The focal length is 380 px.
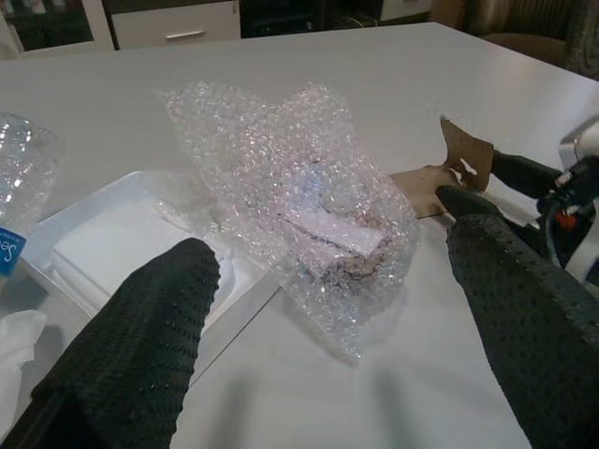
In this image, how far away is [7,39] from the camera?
3.351ft

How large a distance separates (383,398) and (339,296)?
6.1 centimetres

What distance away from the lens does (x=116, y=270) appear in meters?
0.21

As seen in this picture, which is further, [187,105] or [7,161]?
[187,105]

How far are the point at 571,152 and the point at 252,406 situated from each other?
0.23 meters

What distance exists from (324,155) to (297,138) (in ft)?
0.08

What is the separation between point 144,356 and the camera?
63mm

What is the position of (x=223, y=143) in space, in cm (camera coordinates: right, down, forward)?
(-5.3, -5.3, 25.1)

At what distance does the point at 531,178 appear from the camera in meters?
0.29

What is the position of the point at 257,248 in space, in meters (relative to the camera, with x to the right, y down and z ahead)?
(-0.027, 0.015, 0.228)

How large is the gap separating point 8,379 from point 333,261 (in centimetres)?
17.4

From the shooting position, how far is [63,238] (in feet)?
0.76

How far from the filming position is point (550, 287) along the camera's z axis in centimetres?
6.7

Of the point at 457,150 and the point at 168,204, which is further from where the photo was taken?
the point at 457,150

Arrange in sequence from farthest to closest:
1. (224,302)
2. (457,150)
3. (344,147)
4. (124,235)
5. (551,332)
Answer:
(457,150), (344,147), (124,235), (224,302), (551,332)

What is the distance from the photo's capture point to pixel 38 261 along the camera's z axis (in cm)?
22.4

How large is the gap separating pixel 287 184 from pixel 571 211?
6.88 inches

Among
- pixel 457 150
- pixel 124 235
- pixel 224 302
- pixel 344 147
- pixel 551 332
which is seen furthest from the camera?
pixel 457 150

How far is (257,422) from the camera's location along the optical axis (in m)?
0.19

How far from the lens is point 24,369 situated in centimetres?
19.1

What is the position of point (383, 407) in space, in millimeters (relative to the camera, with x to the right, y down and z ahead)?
(41, 95, 195)

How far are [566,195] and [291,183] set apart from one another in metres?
0.17
